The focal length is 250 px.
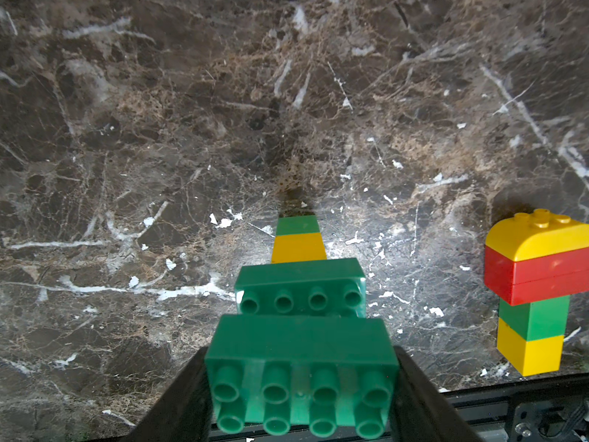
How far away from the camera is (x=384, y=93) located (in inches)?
7.07

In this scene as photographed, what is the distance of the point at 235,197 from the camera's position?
202 mm

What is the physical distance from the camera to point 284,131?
0.19 metres

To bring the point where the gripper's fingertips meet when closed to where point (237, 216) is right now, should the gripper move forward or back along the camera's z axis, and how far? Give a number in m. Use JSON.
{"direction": "forward", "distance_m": 0.112}

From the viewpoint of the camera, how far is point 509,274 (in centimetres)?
19.2

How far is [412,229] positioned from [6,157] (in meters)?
0.33

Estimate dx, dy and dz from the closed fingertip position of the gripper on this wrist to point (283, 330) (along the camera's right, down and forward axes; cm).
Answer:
(-0.5, -1.4, -0.6)

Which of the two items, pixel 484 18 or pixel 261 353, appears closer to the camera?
pixel 261 353

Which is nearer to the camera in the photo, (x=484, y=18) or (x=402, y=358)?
(x=402, y=358)

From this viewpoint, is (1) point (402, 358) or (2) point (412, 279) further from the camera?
(2) point (412, 279)

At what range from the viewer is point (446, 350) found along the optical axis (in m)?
0.25

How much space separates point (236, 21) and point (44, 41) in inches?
5.15

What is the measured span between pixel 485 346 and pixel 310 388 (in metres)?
0.26

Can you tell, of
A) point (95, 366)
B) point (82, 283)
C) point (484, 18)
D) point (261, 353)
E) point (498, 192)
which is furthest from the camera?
point (95, 366)

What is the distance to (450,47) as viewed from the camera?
17.1cm

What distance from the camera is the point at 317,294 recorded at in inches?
4.56

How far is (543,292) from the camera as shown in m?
0.19

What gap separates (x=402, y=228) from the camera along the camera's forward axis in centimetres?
21.1

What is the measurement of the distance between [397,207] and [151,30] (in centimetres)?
21.7

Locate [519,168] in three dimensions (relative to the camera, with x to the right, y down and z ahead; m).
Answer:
(0.182, -0.039, 0.196)

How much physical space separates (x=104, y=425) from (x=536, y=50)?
51.7 cm

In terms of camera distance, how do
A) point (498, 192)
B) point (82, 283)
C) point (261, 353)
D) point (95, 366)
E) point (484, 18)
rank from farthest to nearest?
point (95, 366)
point (82, 283)
point (498, 192)
point (484, 18)
point (261, 353)

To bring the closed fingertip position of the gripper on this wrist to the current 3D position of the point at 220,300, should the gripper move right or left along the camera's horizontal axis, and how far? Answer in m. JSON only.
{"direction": "left", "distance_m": 0.070}

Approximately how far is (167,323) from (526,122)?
0.34m

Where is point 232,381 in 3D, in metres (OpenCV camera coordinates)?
(-0.020, 0.048, 0.079)

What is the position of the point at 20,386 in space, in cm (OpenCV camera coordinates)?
(-28.7, 16.3, 26.1)

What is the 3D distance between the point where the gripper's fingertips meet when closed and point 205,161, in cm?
15.3
